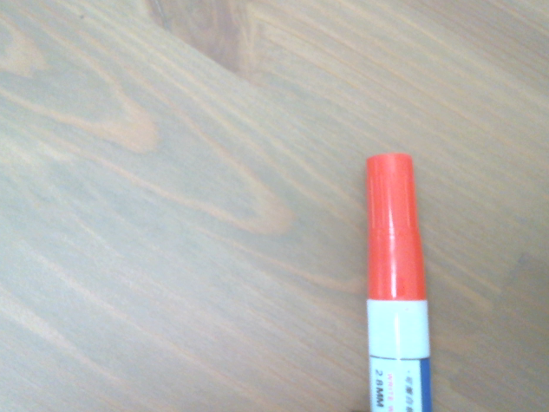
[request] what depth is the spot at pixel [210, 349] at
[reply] ~14.7 cm
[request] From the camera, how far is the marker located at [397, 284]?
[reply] ~13.6 cm
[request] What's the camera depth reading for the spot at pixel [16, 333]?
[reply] ~14.4 cm
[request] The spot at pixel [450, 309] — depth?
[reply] ~15.3 cm
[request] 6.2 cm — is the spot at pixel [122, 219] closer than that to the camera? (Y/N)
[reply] N
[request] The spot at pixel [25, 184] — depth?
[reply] ~14.9 cm
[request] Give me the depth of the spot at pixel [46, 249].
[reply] ~14.7 cm
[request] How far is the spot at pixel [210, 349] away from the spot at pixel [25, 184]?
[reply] ~6.9 cm
